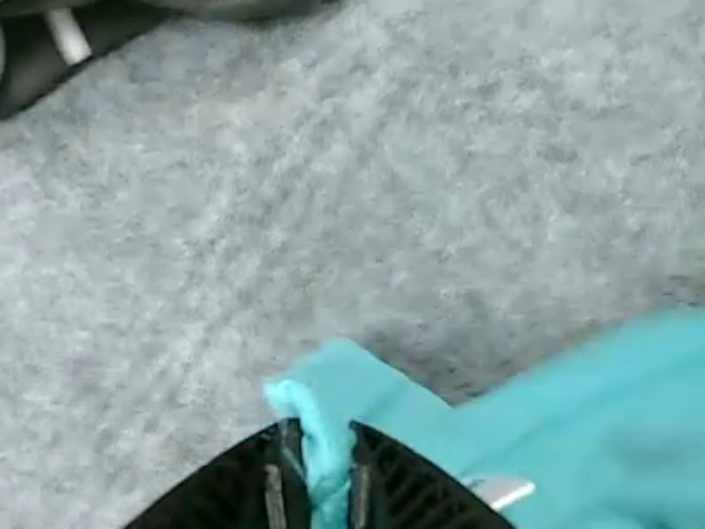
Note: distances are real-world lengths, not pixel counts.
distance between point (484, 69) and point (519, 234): 43 mm
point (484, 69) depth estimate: 209 mm
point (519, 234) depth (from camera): 211 mm
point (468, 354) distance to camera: 210 mm
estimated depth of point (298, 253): 206 mm
